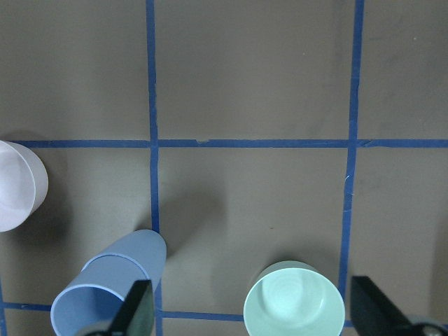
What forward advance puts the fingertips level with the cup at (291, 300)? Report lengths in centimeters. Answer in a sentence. In the pointing direction, the distance still to close between the jaws and the cup at (291, 300) is 25.6 cm.
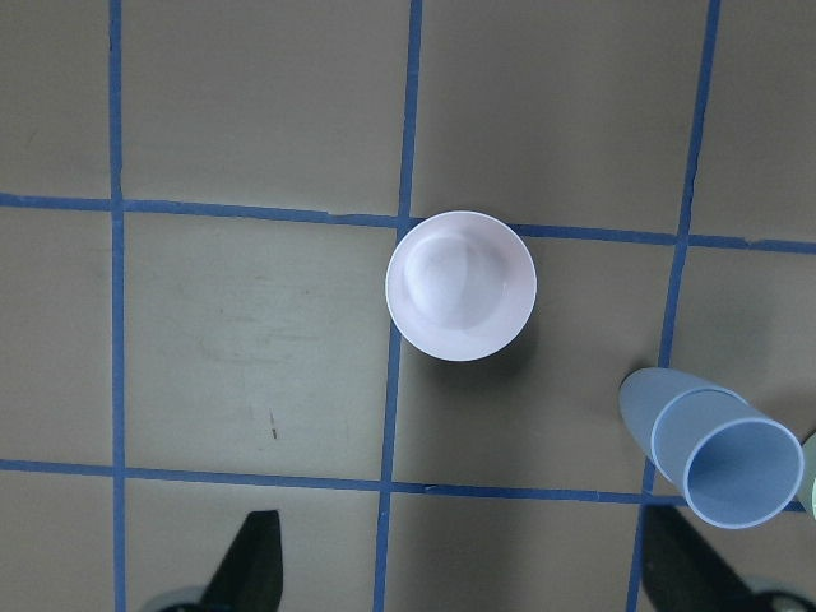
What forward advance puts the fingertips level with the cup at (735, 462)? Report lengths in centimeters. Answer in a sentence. In the pointing direction, the distance still to close between the jaws and the cup at (735, 462) is 25.8 cm.
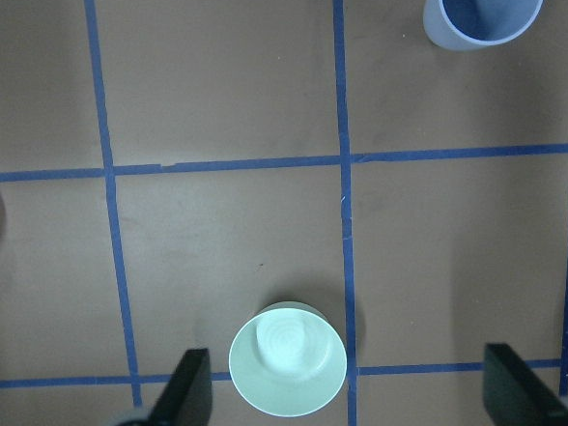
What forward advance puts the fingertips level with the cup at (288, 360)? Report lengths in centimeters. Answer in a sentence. In the pointing direction, the distance still to close between the jaws and the cup at (288, 360) is 32.3 cm.
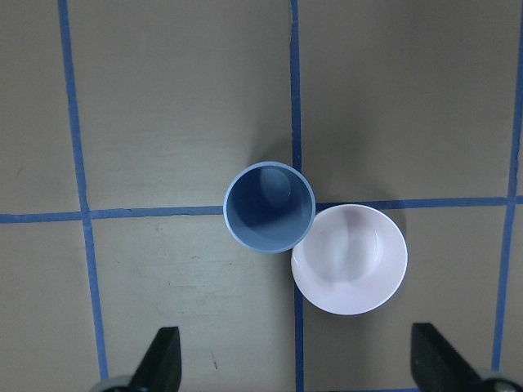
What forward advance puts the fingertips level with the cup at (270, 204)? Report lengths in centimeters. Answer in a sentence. In the pointing direction, the distance still to close between the jaws and the cup at (270, 204) is 23.8 cm.
